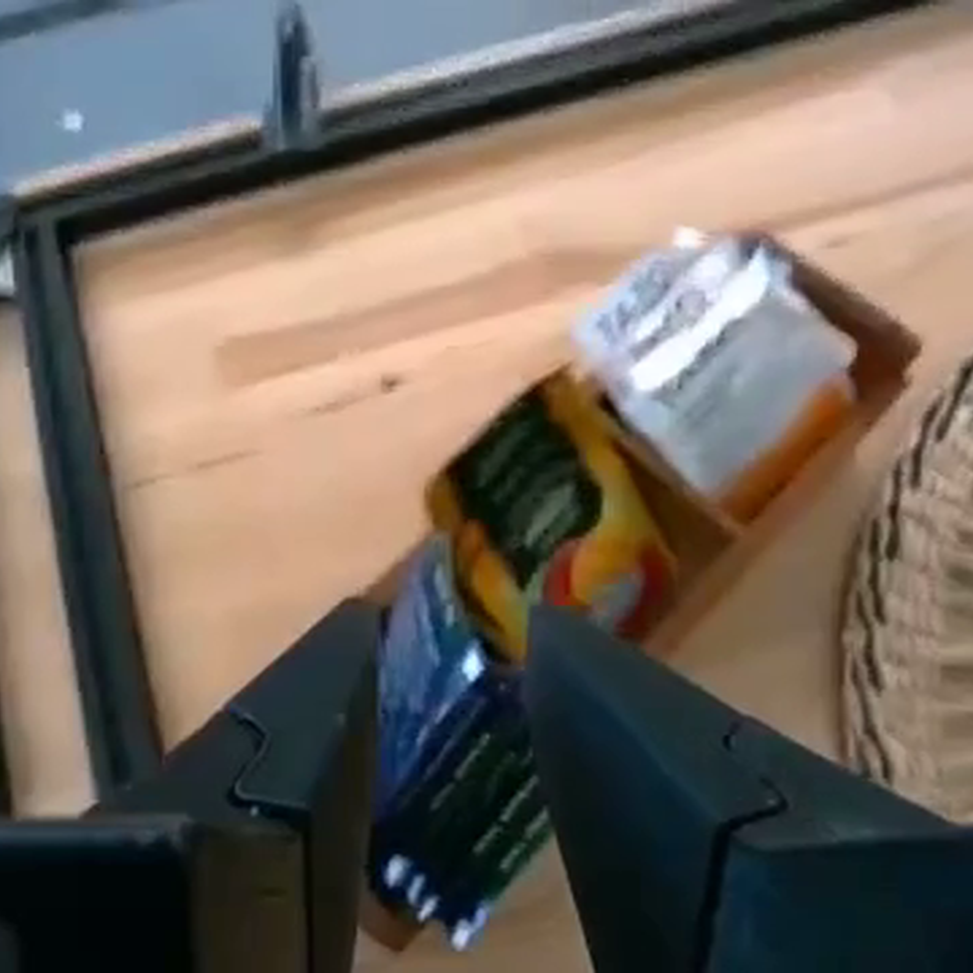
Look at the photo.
Input: After a quarter turn to the left, which edge would the wooden box near (x=787, y=474) be closer to, the bottom or top?
Output: top
Input: If the camera pans right, does the tea sachets near (x=666, y=406) leave the frame later or earlier than whatever is at the centre right now?
Output: later
